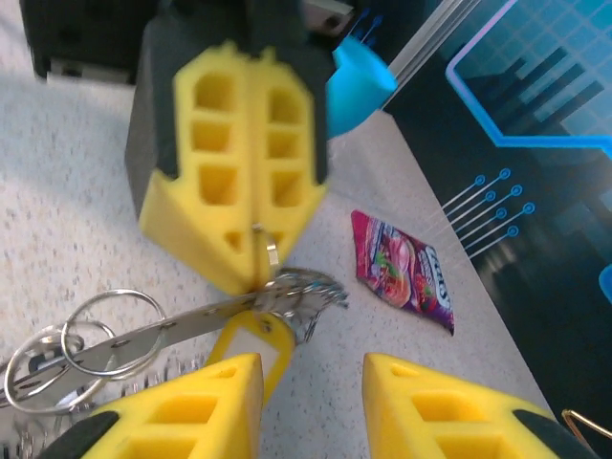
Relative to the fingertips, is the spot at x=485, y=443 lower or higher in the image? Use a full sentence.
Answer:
The spot at x=485, y=443 is lower in the image.
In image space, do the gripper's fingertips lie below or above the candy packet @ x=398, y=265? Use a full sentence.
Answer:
In the picture, the gripper's fingertips are below the candy packet @ x=398, y=265.
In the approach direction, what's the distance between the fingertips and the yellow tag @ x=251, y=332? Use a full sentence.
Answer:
Only counting the approach direction, the yellow tag @ x=251, y=332 is forward of the fingertip plane by 1.9 cm.
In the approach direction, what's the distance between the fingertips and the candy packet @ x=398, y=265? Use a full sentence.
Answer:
Only counting the approach direction, the candy packet @ x=398, y=265 is forward of the fingertip plane by 33.0 cm.
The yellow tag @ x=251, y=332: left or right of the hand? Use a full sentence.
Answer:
From the hand's current position, the yellow tag @ x=251, y=332 is to the left.
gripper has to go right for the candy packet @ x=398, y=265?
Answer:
Yep.
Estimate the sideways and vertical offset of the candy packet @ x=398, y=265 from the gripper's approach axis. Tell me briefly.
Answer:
Move 10.9 cm right and 16.8 cm down.
